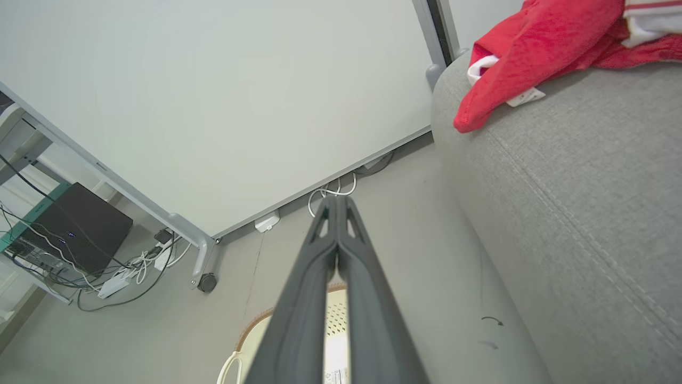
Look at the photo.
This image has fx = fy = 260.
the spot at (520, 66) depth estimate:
22.7 cm
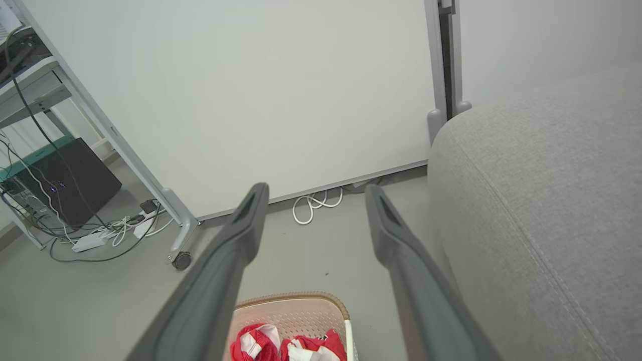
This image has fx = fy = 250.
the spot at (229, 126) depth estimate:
73.9 cm
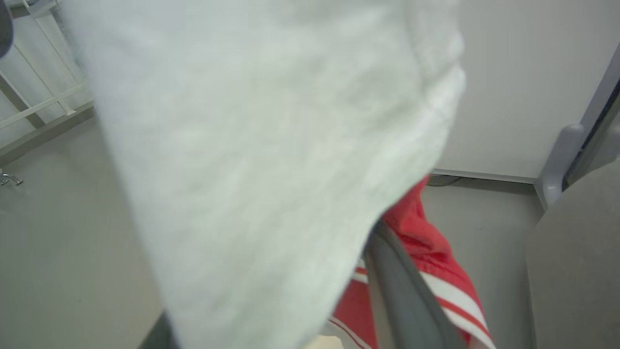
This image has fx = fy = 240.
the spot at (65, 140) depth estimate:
176.9 cm
